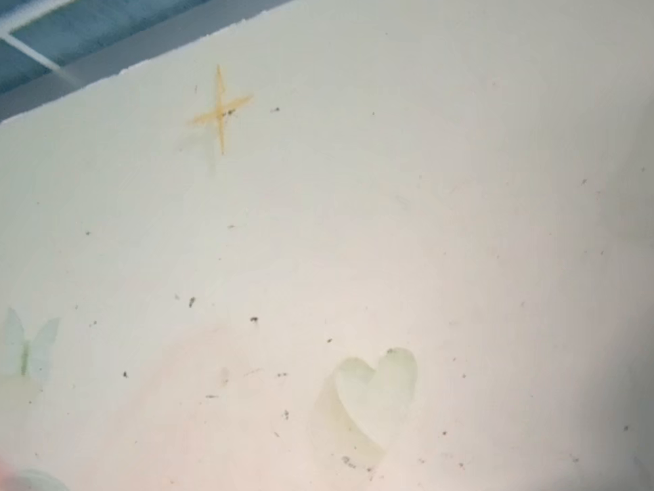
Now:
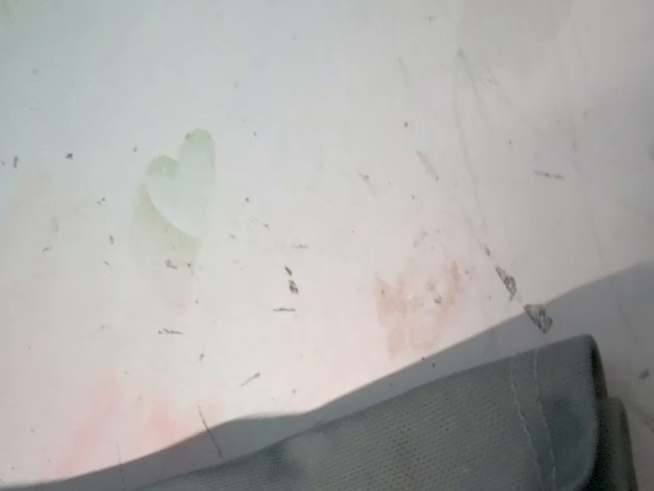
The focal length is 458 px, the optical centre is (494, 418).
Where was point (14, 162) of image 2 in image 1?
[192, 302]
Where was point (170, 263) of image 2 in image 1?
[347, 461]
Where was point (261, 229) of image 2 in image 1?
[453, 465]
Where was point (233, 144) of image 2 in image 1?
[438, 377]
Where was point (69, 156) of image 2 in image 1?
[254, 320]
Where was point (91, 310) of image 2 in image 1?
[249, 472]
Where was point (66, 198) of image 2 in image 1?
[243, 357]
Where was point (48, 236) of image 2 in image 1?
[215, 385]
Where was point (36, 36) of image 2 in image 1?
[242, 198]
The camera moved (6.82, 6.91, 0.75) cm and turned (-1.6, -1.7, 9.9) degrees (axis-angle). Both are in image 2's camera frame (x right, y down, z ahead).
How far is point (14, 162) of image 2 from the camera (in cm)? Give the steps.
Match in image 1: (192, 302)
Lens distortion: small, but non-square pixels can throw off triangulation
Estimated depth ≈ 18.5 cm
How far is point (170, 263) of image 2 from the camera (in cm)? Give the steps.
Match in image 1: (347, 461)
Lens distortion: small, but non-square pixels can throw off triangulation
Estimated depth ≈ 15.9 cm
